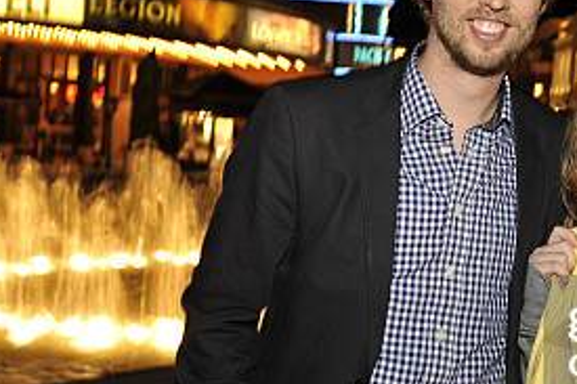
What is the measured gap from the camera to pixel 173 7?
27.7m

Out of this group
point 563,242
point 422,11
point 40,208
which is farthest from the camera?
point 40,208

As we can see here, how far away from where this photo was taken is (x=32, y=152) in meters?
34.1

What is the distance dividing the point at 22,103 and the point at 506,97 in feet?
118

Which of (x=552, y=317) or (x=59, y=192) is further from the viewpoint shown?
(x=59, y=192)

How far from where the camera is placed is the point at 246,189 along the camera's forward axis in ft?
9.62

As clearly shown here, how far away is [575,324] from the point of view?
9.02 ft

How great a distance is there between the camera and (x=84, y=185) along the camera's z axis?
24.9 meters

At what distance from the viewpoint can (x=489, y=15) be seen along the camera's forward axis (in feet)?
9.62

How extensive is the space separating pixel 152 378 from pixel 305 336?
0.66 meters

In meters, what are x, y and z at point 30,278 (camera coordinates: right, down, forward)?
(-3.59, 1.21, 16.15)

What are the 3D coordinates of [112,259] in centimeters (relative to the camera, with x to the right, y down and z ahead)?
(-287, 111, 1872)

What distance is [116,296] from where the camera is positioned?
595 inches

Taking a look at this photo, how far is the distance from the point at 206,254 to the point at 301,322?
31 centimetres

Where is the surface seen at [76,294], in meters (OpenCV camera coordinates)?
(-2.76, 1.35, 15.02)

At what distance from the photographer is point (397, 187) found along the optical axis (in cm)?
294

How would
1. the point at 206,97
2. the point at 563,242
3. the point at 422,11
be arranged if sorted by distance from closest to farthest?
the point at 563,242, the point at 422,11, the point at 206,97

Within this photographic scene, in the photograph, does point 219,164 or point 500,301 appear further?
point 219,164

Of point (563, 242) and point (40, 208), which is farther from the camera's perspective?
point (40, 208)

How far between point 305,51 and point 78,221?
39.5ft

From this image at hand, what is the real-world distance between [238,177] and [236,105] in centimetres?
2470

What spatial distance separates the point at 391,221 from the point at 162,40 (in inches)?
1064

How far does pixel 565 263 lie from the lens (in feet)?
9.05
